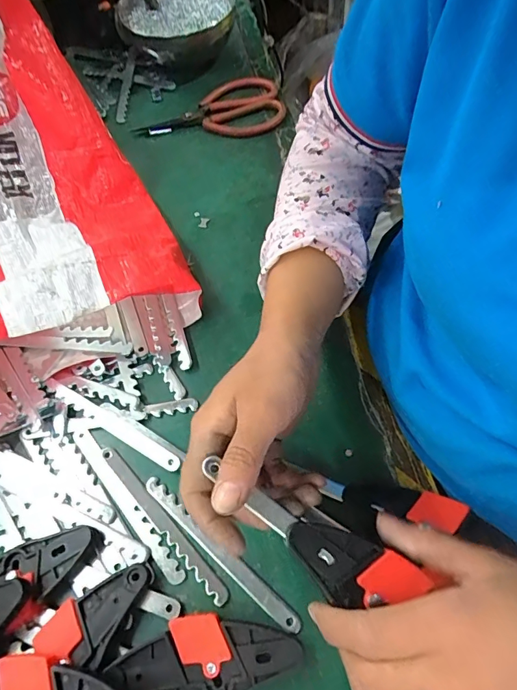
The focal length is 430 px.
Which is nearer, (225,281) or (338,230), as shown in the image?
(338,230)

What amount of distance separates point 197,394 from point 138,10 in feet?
1.598

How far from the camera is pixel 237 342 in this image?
409 millimetres

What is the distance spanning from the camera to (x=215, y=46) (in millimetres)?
559

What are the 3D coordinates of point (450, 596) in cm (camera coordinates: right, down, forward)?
(9.4, 12.3, 21.3)

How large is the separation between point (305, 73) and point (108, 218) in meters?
0.723

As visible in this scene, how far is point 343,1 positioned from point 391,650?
1180 mm

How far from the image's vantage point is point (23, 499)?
0.344 m

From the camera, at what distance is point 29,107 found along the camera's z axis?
39.6 centimetres

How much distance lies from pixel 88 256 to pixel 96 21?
1.317ft

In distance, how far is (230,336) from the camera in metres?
0.410

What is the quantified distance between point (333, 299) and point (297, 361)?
0.245 ft

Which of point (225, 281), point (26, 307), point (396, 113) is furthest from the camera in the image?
point (225, 281)

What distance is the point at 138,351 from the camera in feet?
1.306

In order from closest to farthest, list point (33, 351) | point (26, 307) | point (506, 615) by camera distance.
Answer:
1. point (506, 615)
2. point (26, 307)
3. point (33, 351)

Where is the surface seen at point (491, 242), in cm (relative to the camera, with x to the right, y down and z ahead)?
(11.8, -5.2, 22.0)

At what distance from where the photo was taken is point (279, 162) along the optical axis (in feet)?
1.669

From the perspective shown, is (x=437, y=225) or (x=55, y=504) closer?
(x=437, y=225)

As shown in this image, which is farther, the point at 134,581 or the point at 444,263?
the point at 134,581

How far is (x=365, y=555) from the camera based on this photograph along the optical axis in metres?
0.249

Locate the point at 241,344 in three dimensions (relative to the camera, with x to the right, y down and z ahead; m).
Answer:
(-0.016, -0.001, 0.409)

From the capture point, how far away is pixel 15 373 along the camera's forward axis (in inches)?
15.12

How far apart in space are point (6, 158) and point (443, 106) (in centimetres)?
37.9
